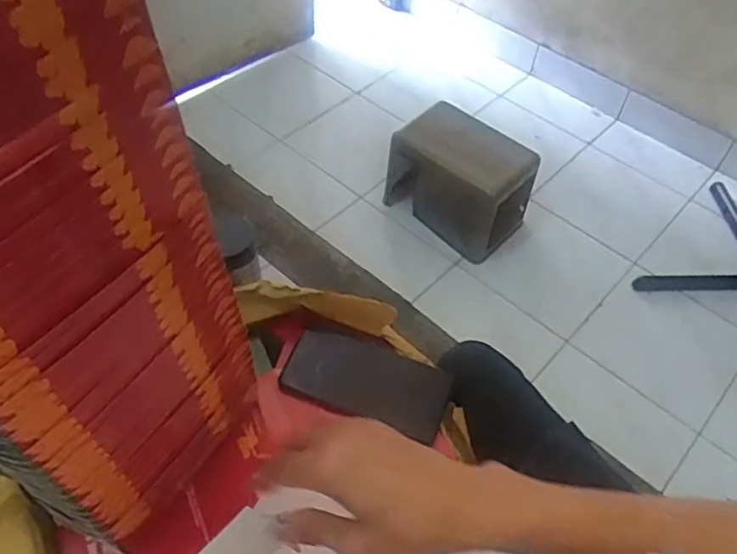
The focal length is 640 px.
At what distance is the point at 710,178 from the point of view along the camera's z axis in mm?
1673

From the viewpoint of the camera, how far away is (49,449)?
0.386 m

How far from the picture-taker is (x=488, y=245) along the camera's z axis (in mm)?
1442

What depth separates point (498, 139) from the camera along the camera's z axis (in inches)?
53.98

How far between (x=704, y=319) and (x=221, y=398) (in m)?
1.206

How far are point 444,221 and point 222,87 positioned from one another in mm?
824

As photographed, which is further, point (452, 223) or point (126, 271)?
point (452, 223)

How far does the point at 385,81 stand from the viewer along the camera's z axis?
181.1cm

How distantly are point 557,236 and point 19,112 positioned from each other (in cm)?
137.6

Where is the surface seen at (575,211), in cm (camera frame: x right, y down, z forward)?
(50.8, -16.0, 156.4)

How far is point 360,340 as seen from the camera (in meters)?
0.664

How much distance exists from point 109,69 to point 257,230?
1.201 meters

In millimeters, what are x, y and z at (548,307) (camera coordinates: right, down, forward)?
(392, 66, 1390)

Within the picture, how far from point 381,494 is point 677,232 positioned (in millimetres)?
1382

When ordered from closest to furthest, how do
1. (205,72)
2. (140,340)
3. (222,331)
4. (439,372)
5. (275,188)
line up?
(140,340) → (222,331) → (439,372) → (275,188) → (205,72)

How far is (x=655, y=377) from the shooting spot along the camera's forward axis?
1.308 m

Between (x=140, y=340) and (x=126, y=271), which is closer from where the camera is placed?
(x=126, y=271)

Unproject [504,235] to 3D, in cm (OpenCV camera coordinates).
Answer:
(31.2, -9.4, 145.7)

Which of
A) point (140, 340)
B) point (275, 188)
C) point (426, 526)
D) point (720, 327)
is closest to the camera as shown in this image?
point (426, 526)

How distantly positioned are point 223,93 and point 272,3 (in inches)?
11.10

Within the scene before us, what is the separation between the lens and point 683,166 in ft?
5.608

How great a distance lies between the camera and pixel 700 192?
5.354 feet

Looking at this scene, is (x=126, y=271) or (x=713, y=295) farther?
(x=713, y=295)
